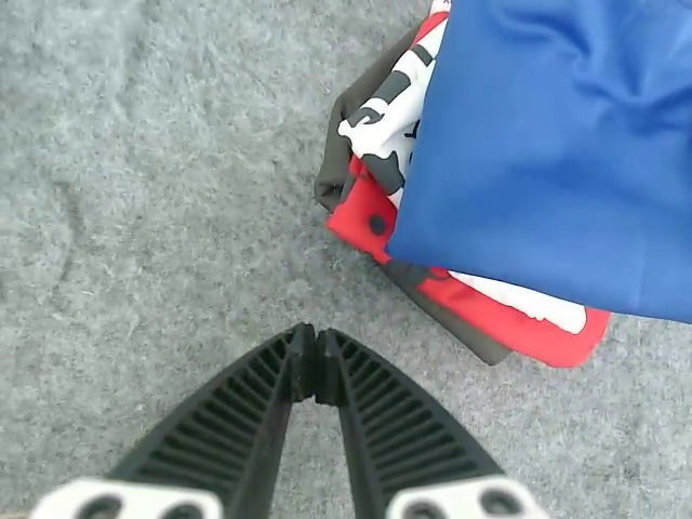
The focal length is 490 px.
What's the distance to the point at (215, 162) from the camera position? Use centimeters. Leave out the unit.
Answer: 22.4
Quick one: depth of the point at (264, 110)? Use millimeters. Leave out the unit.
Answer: 232
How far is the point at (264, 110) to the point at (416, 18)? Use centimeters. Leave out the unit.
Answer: 9.9
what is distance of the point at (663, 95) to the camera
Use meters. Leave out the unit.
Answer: 0.215
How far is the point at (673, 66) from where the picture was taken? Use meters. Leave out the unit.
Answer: 0.213
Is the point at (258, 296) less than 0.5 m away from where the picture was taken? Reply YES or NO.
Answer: YES.
